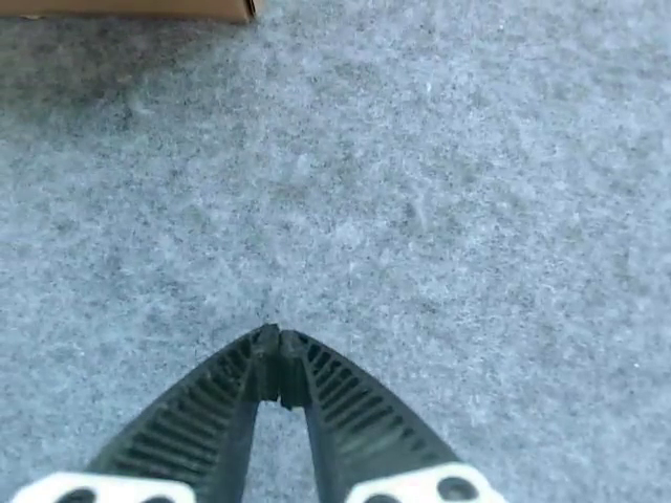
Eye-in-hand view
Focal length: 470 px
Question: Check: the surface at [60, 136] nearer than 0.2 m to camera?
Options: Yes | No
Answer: Yes

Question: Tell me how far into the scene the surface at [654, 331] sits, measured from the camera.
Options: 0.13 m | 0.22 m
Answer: 0.13 m

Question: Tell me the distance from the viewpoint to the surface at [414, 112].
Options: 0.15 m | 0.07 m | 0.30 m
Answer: 0.15 m

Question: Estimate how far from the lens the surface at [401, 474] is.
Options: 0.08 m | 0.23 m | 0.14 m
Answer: 0.08 m

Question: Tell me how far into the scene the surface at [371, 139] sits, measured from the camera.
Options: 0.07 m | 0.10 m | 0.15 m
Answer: 0.15 m

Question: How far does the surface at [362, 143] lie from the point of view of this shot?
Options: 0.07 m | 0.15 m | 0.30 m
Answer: 0.15 m

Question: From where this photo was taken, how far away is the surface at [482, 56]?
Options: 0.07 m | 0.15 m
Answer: 0.15 m

